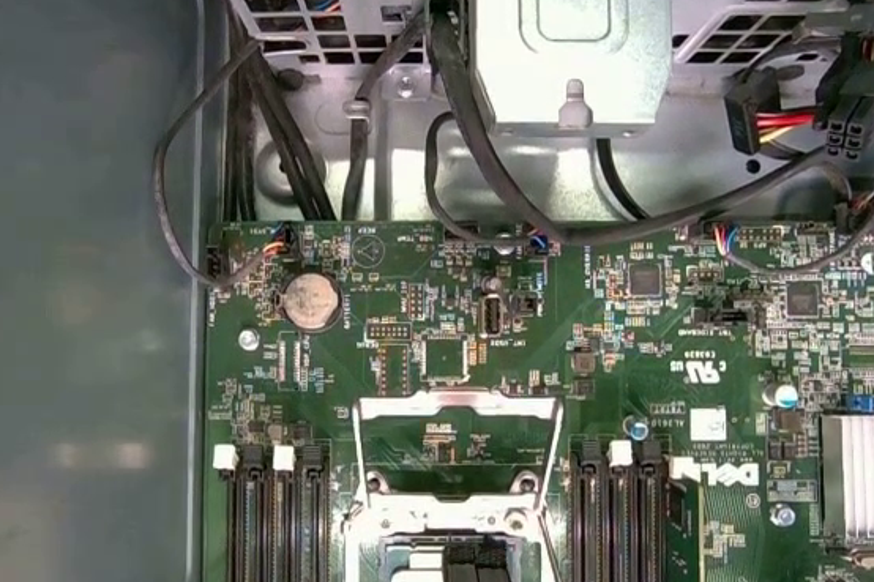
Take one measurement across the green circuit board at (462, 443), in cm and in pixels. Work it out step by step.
Actual span ≈ 22.6 cm
Opposite edges: (205, 443), (824, 443)
Span in pixels = 824 - 205 = 619 px
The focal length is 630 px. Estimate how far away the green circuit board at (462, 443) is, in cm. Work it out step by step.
Depth = focal length × actual span / span in pixels = 630 × 22.6 / 619 = 23.0 cm
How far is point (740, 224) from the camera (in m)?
0.230
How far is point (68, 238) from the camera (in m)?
0.149
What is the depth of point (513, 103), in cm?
15.1
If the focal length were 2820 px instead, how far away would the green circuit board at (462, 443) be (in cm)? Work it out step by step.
Depth = focal length × actual span / span in pixels = 2820 × 22.6 / 619 = 103.0 cm
